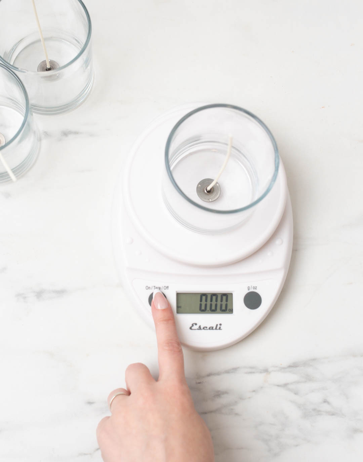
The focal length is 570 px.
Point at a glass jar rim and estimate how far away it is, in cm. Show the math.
Position in the image: (254, 119)
Edges: (169, 133), (274, 181)
Span in pixels = sqrt((274 - 169)^2 + (181 - 133)^2) = 115 px
Physical span ≈ 8.7 cm
Distance from the camera = focal length * physical span / span in pixels = 570 * 8.7 / 115 = 43.1 cm
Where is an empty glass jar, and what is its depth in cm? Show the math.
Position in the image: (206, 162)
Edges: (192, 229), (242, 108)
Span in pixels = sqrt((242 - 192)^2 + (229 - 108)^2) = 131 px
Physical span ≈ 10.9 cm
Distance from the camera = focal length * physical span / span in pixels = 570 * 10.9 / 131 = 47.4 cm
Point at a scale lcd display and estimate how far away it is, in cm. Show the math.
Position in the image: (204, 303)
Edges: (176, 302), (232, 303)
Span in pixels = sqrt((232 - 176)^2 + (303 - 302)^2) = 56 px
Physical span ≈ 4.7 cm
Distance from the camera = focal length * physical span / span in pixels = 570 * 4.7 / 56 = 47.8 cm
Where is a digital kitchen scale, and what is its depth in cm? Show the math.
Position in the image: (203, 231)
Edges: (199, 106), (210, 349)
Span in pixels = sqrt((210 - 199)^2 + (349 - 106)^2) = 243 px
Physical span ≈ 20.5 cm
Distance from the camera = focal length * physical span / span in pixels = 570 * 20.5 / 243 = 48.1 cm
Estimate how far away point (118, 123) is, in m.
0.528
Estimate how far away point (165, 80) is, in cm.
53.8
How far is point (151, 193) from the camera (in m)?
0.474
